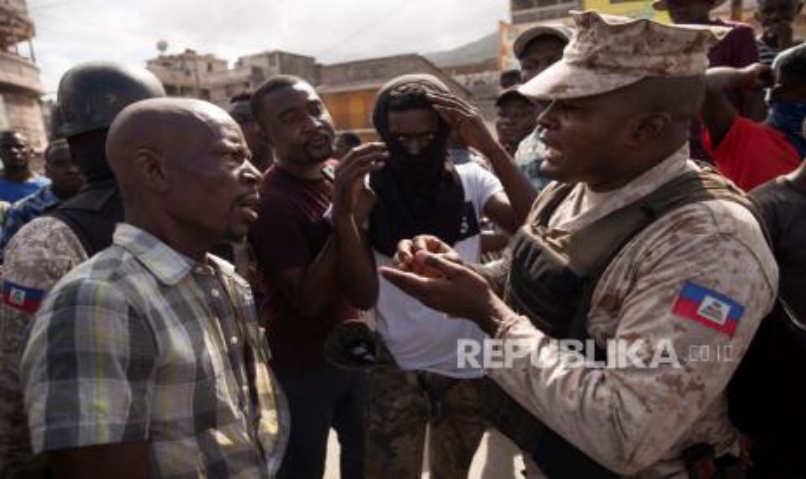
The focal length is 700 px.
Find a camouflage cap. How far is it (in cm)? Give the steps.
Pixel: (623, 56)
Endpoints: (519, 87), (727, 32)
Size in the image = √((727 − 519)² + (87 − 32)²) = 215 px
Real size ≈ 31.3 cm
Depth = focal length × real size / size in the image = 700 × 31.3 / 215 = 101.9 cm
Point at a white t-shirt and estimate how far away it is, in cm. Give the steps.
Pixel: (427, 323)
Endpoints: (409, 370), (481, 167)
Size in the image = √((481 − 409)² + (370 − 167)²) = 215 px
Real size ≈ 47.7 cm
Depth = focal length × real size / size in the image = 700 × 47.7 / 215 = 155.3 cm
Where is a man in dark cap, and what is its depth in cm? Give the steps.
Pixel: (533, 65)
Endpoints: (534, 188), (543, 25)
Size in the image = √((543 − 534)² + (188 − 25)²) = 163 px
Real size ≈ 45.8 cm
Depth = focal length × real size / size in the image = 700 × 45.8 / 163 = 196.7 cm
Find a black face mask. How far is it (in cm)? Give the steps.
Pixel: (415, 183)
Endpoints: (409, 77), (416, 235)
Size in the image = √((416 − 409)² + (235 − 77)²) = 158 px
Real size ≈ 36.1 cm
Depth = focal length × real size / size in the image = 700 × 36.1 / 158 = 159.9 cm
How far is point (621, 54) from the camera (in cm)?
102.0
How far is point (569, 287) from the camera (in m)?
1.06
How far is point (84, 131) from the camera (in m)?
1.21
